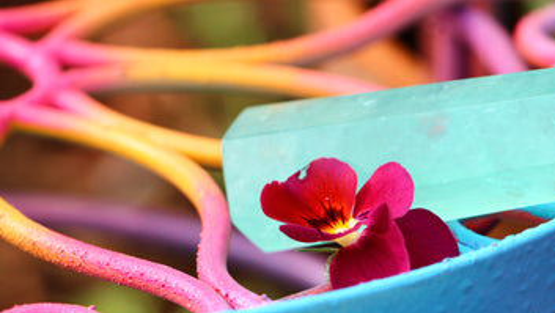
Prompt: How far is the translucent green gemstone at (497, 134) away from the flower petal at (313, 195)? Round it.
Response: 0.03m

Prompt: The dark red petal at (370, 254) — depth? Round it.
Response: 0.28m

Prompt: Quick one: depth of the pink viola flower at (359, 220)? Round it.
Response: 0.29m

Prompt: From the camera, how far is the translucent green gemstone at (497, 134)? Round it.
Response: 0.29m

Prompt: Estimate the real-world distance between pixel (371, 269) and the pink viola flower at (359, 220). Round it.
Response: 0.01m

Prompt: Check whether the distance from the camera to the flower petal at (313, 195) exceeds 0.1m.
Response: yes

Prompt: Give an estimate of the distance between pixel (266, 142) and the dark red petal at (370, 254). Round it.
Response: 0.03m

